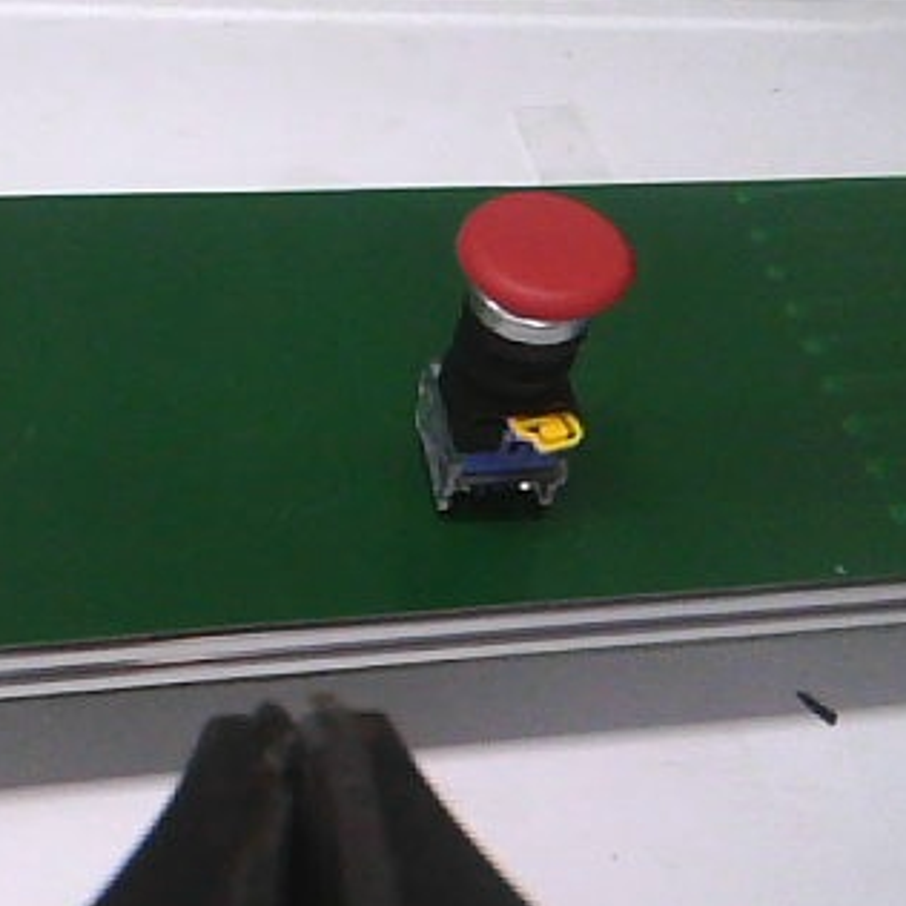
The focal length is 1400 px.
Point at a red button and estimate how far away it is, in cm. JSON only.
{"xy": [543, 253], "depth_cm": 30.4}
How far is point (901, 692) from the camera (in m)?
0.421
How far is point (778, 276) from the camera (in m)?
0.420
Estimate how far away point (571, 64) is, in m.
0.590
